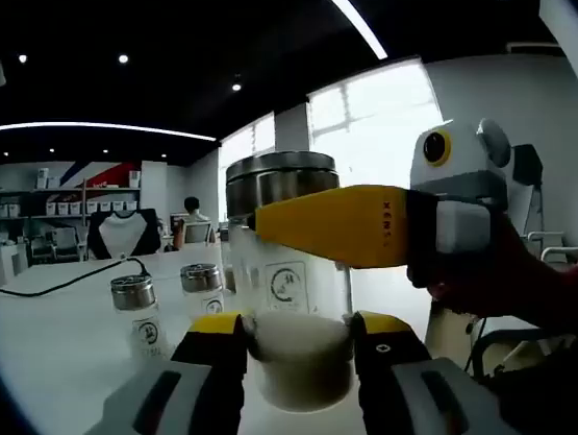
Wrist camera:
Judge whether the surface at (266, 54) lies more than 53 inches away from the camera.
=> yes
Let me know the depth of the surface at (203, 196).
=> Approximately 467.9 centimetres.
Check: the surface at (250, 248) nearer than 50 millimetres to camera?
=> no
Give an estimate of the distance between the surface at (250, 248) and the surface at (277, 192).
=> Best guess: 2.4 centimetres.
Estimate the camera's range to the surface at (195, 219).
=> Around 252.0 centimetres.
